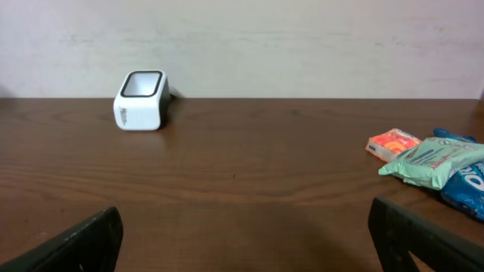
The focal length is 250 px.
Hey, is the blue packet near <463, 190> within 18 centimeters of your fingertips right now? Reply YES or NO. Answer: NO
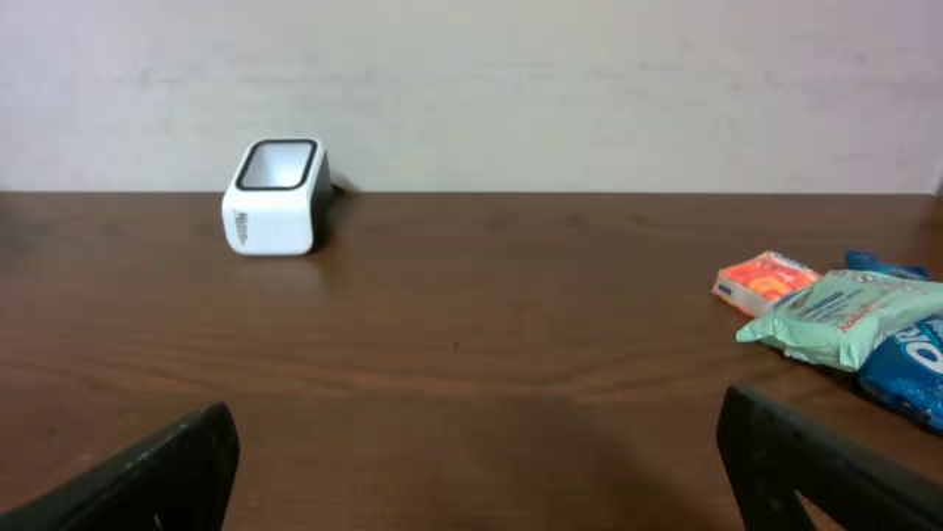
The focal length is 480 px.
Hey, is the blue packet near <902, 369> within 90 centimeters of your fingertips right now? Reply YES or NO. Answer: YES
